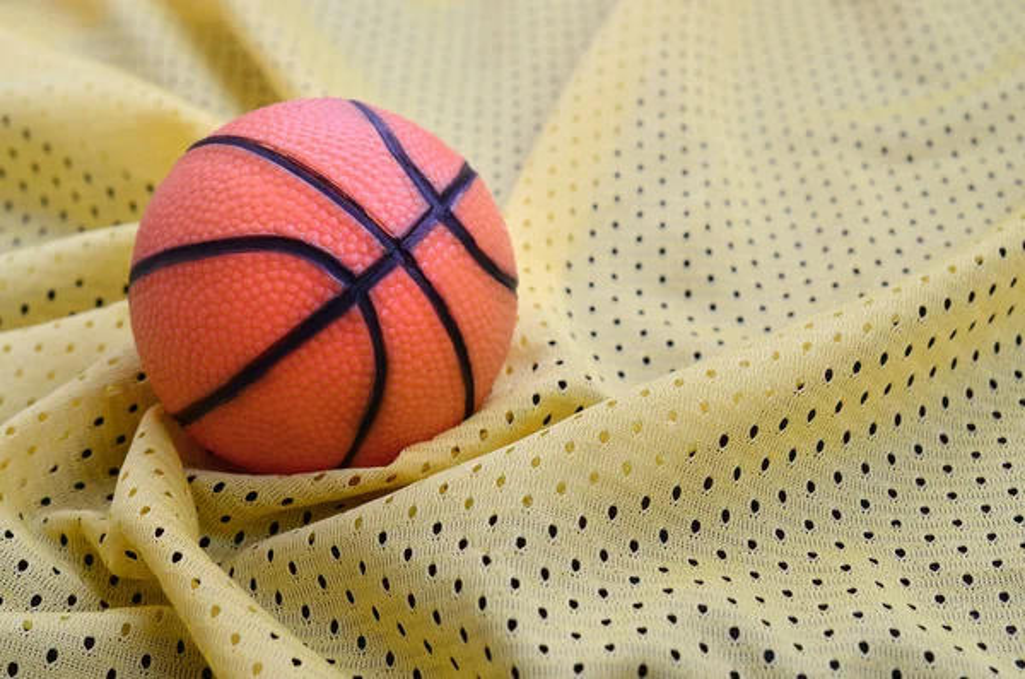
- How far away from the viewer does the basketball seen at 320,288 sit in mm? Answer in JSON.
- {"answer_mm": 223}
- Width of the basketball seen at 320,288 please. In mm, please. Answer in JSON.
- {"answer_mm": 60}
